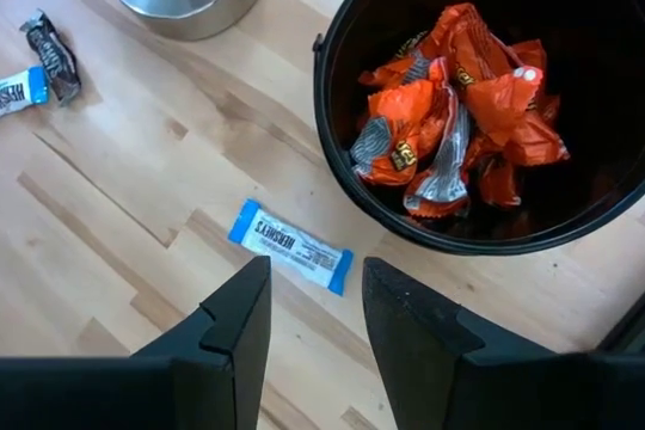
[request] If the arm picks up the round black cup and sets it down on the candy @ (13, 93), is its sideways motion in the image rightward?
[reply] no
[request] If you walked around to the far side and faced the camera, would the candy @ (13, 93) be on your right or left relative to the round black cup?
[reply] right
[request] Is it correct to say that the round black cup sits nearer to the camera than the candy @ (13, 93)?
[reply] yes
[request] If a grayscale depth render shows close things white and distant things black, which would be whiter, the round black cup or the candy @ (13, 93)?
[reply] the round black cup
